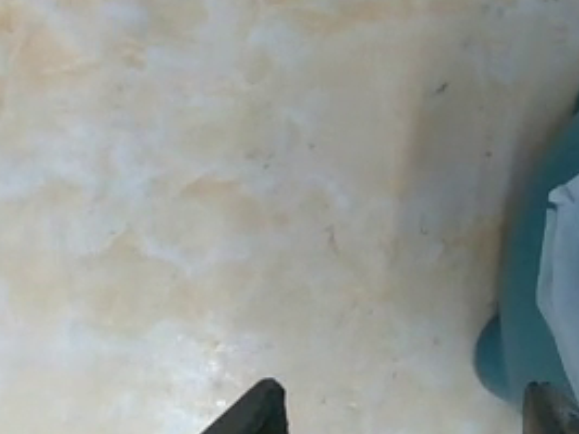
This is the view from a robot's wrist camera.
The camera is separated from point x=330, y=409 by 35 centimeters.
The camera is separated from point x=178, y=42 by 31 centimeters.
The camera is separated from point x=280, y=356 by 34 centimeters.
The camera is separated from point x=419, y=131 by 35 centimeters.
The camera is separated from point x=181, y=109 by 32 centimeters.
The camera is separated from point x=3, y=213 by 30 centimeters.
